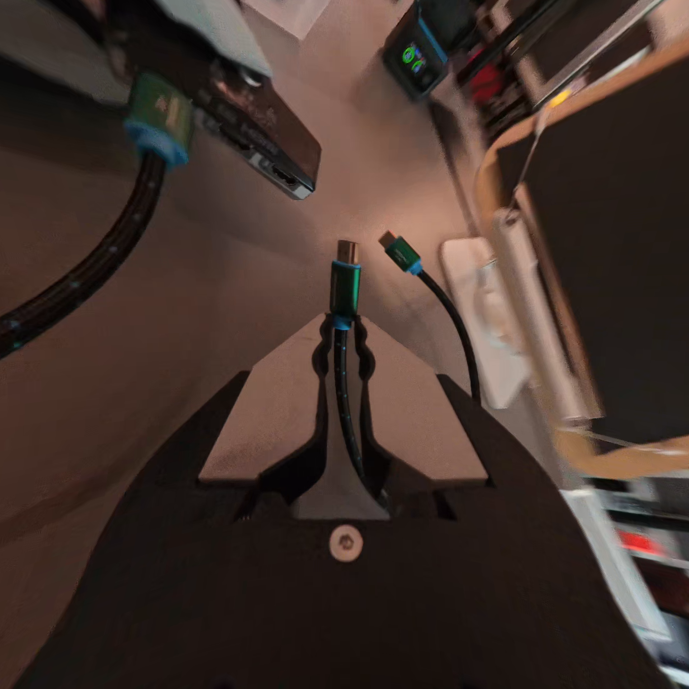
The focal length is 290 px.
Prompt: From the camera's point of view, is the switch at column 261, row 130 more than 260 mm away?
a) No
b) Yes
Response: a

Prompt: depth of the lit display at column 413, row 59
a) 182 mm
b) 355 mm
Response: b

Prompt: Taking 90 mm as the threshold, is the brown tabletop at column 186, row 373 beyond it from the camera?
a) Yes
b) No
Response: a

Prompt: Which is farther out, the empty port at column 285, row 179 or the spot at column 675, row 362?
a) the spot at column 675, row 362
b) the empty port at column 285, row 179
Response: a

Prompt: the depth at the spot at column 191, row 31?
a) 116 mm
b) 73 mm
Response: a

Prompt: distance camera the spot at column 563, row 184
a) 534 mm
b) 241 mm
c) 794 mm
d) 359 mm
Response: b

